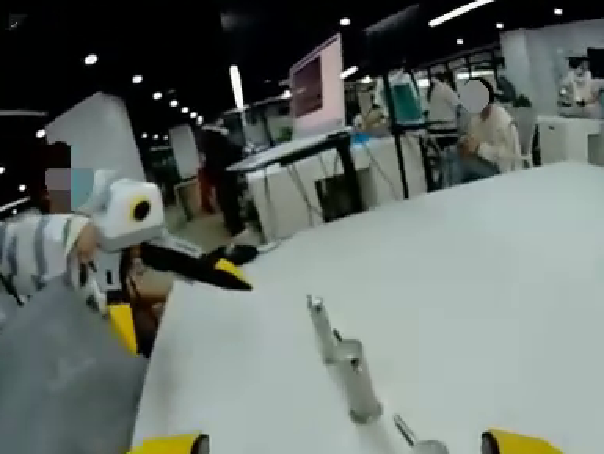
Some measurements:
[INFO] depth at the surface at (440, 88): 3.7 meters.
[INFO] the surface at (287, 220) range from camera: 1.2 meters.
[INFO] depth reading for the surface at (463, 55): 4.9 meters.
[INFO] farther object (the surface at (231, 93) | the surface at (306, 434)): The surface at (231, 93).
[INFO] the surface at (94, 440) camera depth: 0.2 meters.
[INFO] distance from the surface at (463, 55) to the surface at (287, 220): 5.5 meters.
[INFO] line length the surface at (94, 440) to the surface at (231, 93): 6.0 meters.
